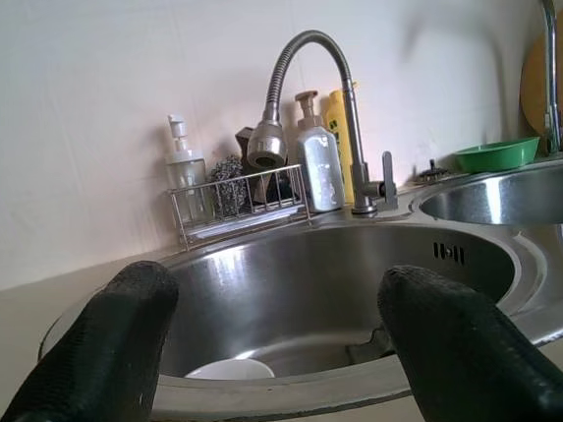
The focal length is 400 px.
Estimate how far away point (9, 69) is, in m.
0.514
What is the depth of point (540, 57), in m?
0.759
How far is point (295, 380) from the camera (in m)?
0.193
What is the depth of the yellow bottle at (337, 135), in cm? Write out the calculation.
Real size ≈ 17.8 cm
Edges: (331, 92), (347, 202)
Size in pixels = √((347 − 331)² + (202 − 92)²) = 111 px
Distance = focal length × real size / size in pixels = 400 × 17.8 / 111 = 64.1 cm
